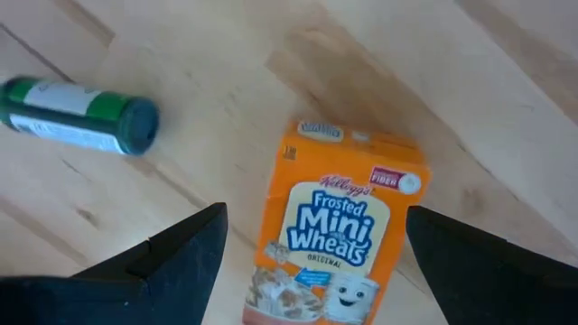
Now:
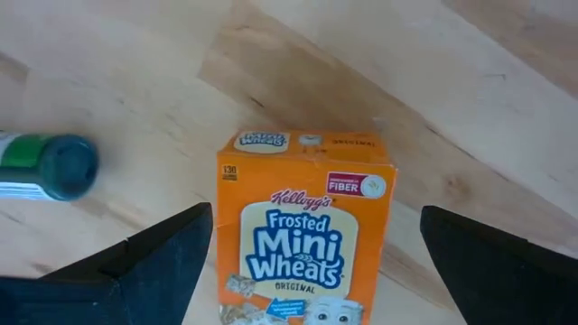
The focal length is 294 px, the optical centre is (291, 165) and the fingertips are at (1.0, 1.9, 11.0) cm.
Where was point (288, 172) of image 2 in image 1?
[340, 160]
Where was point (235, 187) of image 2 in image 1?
[291, 165]
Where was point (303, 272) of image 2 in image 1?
[335, 248]
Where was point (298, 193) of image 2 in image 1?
[344, 179]
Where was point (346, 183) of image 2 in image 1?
[387, 177]
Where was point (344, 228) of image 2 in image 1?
[377, 216]
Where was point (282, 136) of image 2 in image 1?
[337, 129]
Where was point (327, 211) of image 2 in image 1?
[366, 199]
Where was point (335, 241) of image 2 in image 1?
[367, 225]
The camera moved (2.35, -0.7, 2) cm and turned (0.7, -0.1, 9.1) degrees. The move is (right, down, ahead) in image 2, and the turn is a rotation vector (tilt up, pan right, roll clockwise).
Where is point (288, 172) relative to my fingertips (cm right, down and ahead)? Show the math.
In image 1: (340, 160)
Lens distortion: small
Without the rotation = (340, 160) rotated by (-0.7, 0.1, -9.1) degrees = (339, 156)
Shift in x = 339 − 288 = 51 px
Pixels from centre = 339 − 291 = 48 px
Depth = (focal length × move right − pixels from centre × move ahead) ÷ shift = (294 × 2.35 − 48 × 2) ÷ 51 = (690.9 − 96) ÷ 51 = 594.9 ÷ 51 = 11.7 cm
Right of the camera = (x − centre x) × depth ÷ focal length = (288 − 291) × 11.7 ÷ 294 = -0.1 cm
Down from the camera = (y − centre y) × depth ÷ focal length = (172 − 165) × 11.7 ÷ 294 = 0.3 cm
From the fingertips = (right, down, depth) − fingertips = (-0.1, 0.3, 11.7) − (1.0, 1.9, 11.0) = (-1.1, -1.6, 0.7) cm
Between the fingers? maybe
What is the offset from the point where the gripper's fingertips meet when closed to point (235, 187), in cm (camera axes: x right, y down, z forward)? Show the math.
In image 1: (291, 165)
Lens distortion: small
Without the rotation = (291, 165) rotated by (-0.7, 0.1, -9.1) degrees = (292, 169)
Shift in x = 292 − 235 = 57 px
Pixels from centre = 292 − 291 = 1 px
Depth = (focal length × move right − pixels from centre × move ahead) ÷ shift = (294 × 2.35 − 1 × 2) ÷ 57 = (690.9 − 2) ÷ 57 = 688.9 ÷ 57 = 12.1 cm
Right of the camera = (x − centre x) × depth ÷ focal length = (235 − 291) × 12.1 ÷ 294 = -2.3 cm
Down from the camera = (y − centre y) × depth ÷ focal length = (187 − 165) × 12.1 ÷ 294 = 0.9 cm
From the fingertips = (right, down, depth) − fingertips = (-2.3, 0.9, 12.1) − (1.0, 1.9, 11.0) = (-3.3, -1.0, 1.1) cm
Between the fingers? maybe
